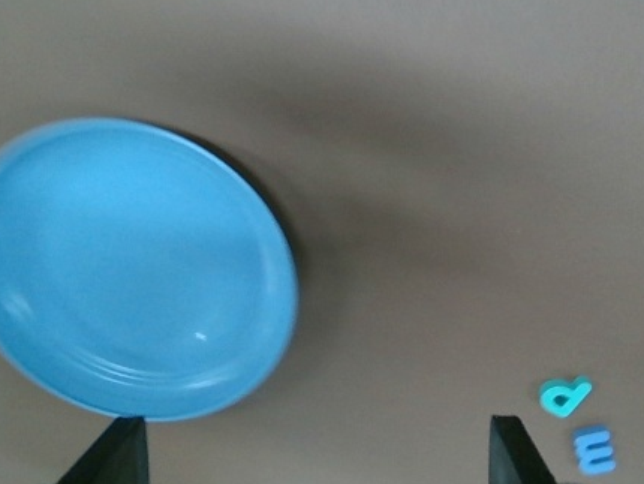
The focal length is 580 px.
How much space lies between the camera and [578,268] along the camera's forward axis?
353 mm

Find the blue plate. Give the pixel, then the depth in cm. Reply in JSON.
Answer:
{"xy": [128, 268], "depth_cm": 37.4}

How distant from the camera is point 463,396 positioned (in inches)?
15.73

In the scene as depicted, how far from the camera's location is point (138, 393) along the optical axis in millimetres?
401

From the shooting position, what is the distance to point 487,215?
13.52 inches

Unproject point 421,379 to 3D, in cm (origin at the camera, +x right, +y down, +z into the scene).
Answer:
(6.8, 9.3, 39.7)

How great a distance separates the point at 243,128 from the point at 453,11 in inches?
5.23

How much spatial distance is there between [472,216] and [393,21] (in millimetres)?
123

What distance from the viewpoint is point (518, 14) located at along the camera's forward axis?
0.967ft

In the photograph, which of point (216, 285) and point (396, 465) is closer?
point (216, 285)

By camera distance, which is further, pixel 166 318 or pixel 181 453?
pixel 181 453

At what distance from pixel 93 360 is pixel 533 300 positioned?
0.29 metres

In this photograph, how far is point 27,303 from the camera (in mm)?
383

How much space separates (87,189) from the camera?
0.35 meters

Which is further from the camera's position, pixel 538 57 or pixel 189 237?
pixel 189 237

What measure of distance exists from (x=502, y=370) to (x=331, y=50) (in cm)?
23.7

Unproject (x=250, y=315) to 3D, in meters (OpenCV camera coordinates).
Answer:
(-0.045, 0.046, 0.375)

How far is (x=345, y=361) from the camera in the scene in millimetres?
395
